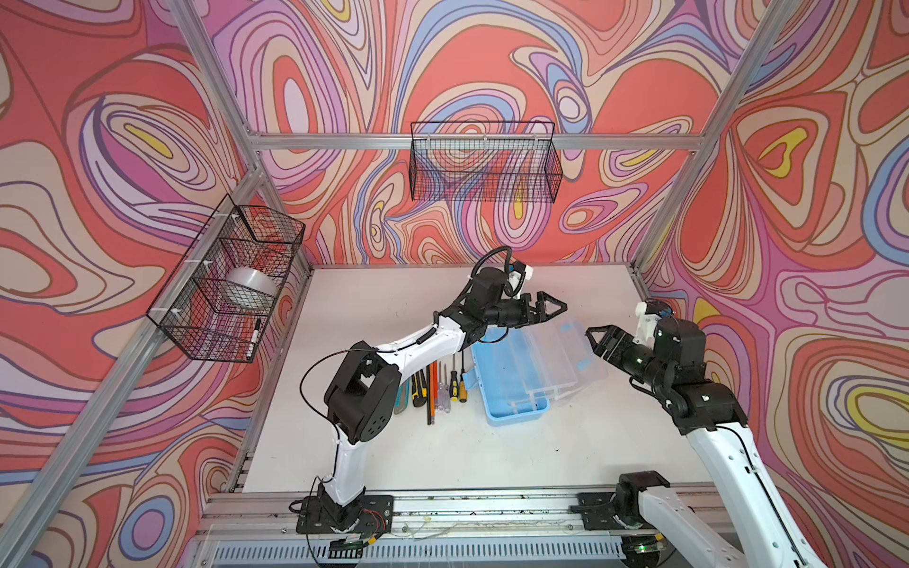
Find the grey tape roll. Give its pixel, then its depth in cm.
(245, 288), 70.7 cm
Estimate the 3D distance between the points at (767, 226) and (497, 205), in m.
0.664
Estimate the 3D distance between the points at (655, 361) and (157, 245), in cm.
92.6
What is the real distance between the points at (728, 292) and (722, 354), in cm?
16.1
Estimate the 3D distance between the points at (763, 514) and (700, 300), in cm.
67.5
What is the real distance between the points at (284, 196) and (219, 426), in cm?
65.5
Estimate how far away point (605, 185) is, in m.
1.061
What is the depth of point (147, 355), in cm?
59.5
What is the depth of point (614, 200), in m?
1.099
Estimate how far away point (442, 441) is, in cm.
86.2
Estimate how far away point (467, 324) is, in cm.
65.9
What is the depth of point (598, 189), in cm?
105.0
